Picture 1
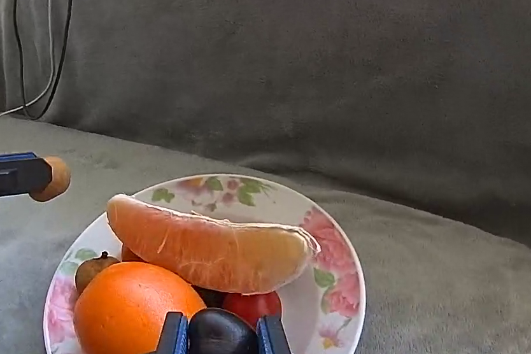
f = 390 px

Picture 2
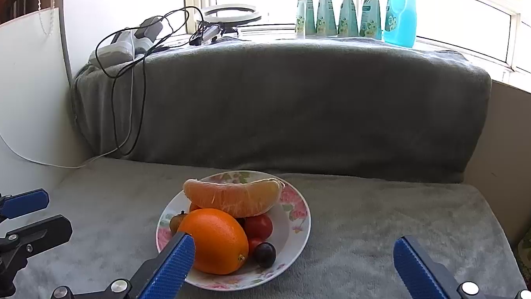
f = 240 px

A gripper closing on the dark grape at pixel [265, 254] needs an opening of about 2.2 centimeters.
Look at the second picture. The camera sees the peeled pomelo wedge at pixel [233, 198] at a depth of 24.9 centimeters.
